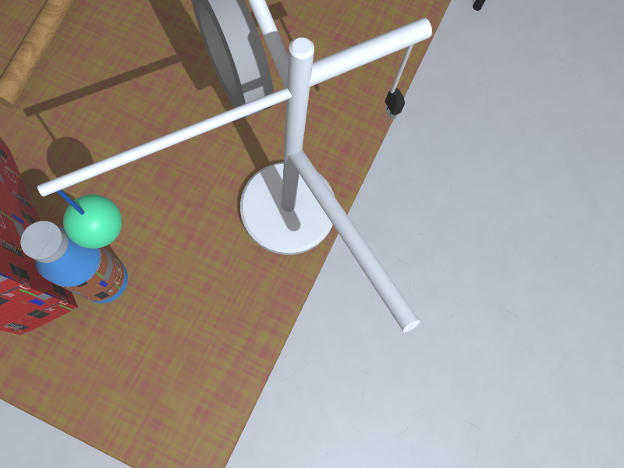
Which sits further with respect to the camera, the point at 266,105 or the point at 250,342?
the point at 250,342

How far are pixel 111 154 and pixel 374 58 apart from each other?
0.36 metres

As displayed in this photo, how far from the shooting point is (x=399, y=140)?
59.73 inches

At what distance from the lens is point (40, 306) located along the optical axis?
1.575 ft

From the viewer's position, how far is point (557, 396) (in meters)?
1.34

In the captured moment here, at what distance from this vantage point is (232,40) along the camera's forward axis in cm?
37.4

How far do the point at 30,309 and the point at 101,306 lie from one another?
0.251ft

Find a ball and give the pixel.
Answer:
[93, 221]

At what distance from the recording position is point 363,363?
1.33 metres

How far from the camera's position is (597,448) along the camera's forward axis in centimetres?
131.4

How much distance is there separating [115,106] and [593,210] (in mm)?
1366

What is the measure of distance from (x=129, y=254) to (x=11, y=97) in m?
0.22

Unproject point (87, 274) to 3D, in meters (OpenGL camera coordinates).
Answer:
(-0.190, -0.034, -0.445)

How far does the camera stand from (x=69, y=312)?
535 mm

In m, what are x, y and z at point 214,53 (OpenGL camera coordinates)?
(-0.085, 0.159, -0.461)

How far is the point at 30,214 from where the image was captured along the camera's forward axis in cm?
53.2

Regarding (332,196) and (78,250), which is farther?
(78,250)

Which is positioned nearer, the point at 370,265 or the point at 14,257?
the point at 370,265
